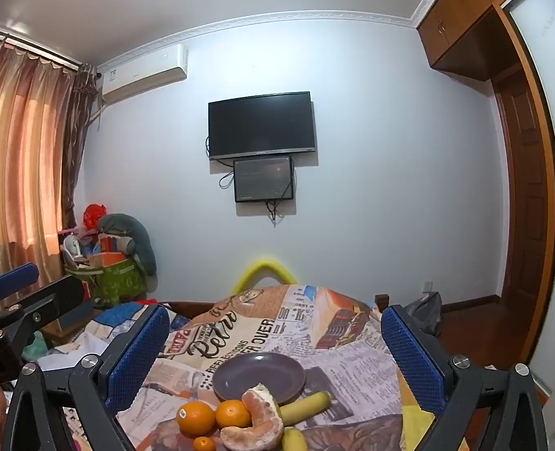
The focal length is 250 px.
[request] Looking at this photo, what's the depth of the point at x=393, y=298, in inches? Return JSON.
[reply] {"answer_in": 68.2}
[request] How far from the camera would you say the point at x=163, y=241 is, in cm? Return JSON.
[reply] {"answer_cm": 181.8}
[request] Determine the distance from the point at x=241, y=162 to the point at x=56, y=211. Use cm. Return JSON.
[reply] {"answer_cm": 156.6}
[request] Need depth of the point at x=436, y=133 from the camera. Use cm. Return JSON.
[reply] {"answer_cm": 157.7}
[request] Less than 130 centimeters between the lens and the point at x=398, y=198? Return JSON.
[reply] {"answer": false}
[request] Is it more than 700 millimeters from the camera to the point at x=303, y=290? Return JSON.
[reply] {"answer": true}
